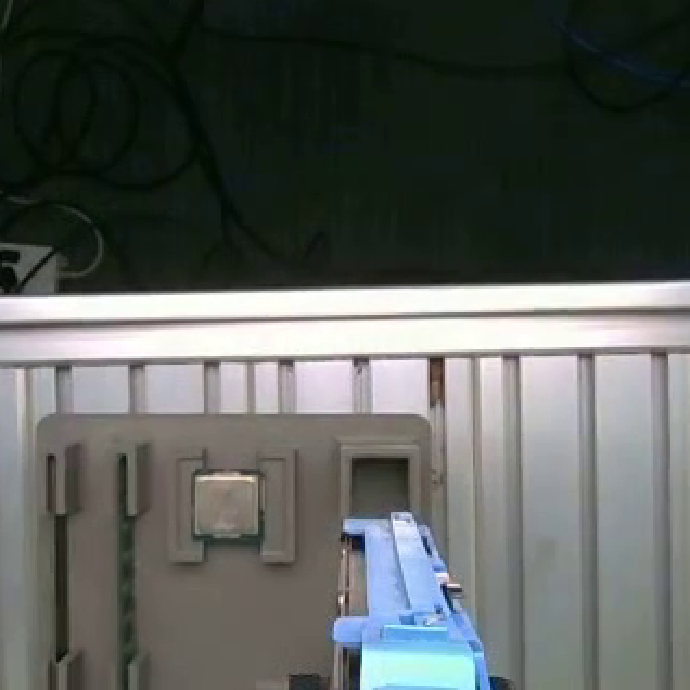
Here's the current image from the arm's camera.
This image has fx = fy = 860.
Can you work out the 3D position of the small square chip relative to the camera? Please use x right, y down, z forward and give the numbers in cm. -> (-6.8, 6.4, 43.4)
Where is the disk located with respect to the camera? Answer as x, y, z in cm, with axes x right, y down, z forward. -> (0.9, 4.3, 17.6)
